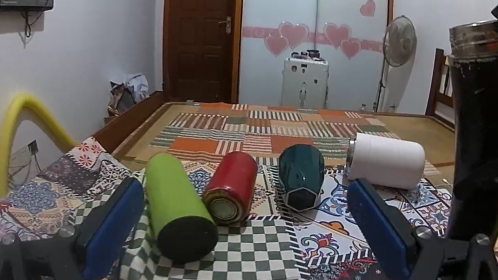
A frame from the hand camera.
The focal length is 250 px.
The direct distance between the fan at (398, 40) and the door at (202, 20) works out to 209.0 cm.
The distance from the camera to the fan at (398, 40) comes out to 160.5 cm.
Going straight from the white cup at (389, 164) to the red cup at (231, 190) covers 25.2 cm.
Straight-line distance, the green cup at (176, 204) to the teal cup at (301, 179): 16.1 cm.
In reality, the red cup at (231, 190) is 5.9 cm wide.
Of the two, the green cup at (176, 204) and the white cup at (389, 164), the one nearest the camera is the green cup.
